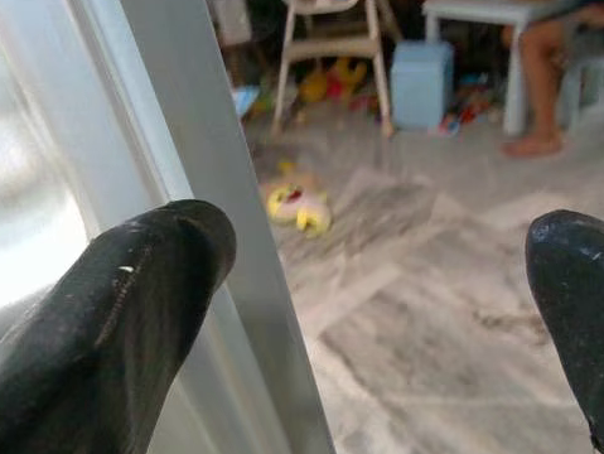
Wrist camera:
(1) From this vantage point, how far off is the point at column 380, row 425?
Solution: 101.5 cm
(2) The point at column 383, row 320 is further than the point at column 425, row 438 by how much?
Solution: 24.8 cm
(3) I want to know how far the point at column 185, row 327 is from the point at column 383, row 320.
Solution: 117.6 cm
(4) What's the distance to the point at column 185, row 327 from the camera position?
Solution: 9.0 cm
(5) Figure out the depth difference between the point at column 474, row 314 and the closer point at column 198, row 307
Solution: 109.9 cm
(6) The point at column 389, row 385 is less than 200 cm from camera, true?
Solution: yes
